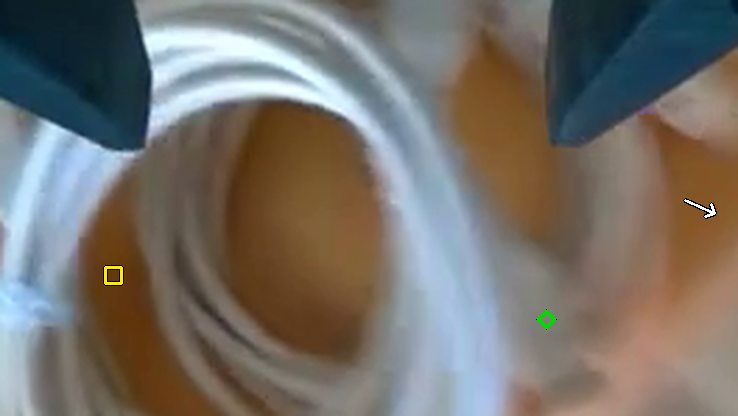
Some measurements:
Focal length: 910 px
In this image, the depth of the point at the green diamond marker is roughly 18 cm.
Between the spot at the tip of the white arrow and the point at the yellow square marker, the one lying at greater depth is the point at the yellow square marker.
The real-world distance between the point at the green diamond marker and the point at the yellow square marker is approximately 14 cm.
